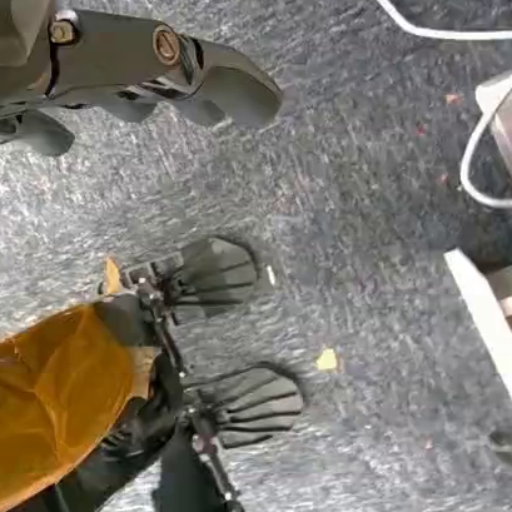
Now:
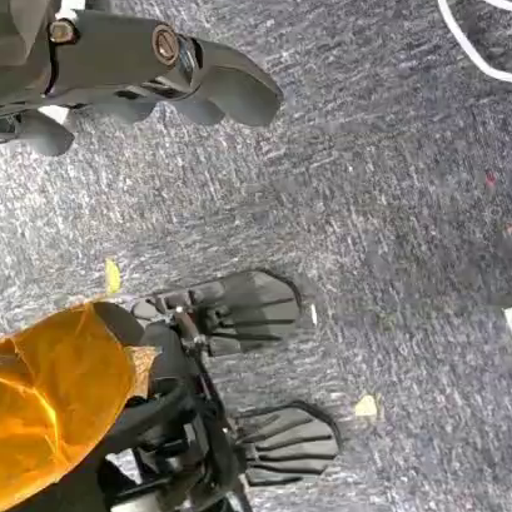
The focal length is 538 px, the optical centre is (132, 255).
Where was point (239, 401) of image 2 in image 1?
[209, 368]
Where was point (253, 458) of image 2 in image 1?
[224, 421]
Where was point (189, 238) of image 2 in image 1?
[148, 213]
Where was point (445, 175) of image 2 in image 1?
[379, 131]
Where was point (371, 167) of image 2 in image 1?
[312, 128]
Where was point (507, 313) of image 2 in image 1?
[447, 256]
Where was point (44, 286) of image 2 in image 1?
[14, 273]
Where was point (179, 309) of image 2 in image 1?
[142, 281]
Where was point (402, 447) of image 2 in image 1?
[363, 396]
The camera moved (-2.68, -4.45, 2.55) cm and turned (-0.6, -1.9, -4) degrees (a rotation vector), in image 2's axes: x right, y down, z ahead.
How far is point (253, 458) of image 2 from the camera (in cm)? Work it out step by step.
In image 1: (224, 421)
Lens distortion: small
With the camera's turn undone = (224, 421) rotated by (0.6, 1.9, 4) degrees = (230, 422)
Shift in y = 422 - 458 = -36 px
Pixels from centre = 422 - 255 = 167 px
Depth = (focal length × move down - pixels from centre × move ahead) / shift = (538 × (-4.45) - 167 × 2.55) / (-36) = (-2394.1 - 425.85) / (-36) = -2819.95 / (-36) = 78.3 cm
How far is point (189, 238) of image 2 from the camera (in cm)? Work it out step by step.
In image 1: (148, 213)
Lens distortion: small
With the camera's turn undone = (148, 213) rotated by (0.6, 1.9, 4) degrees = (169, 209)
Shift in y = 209 - 238 = -29 px
Pixels from centre = 209 - 255 = -46 px
Depth = (focal length × move down - pixels from centre × move ahead) / shift = (538 × (-4.45) - (-46) × 2.55) / (-29) = (-2394.1 - (-117.3)) / (-29) = -2276.8 / (-29) = 78.5 cm
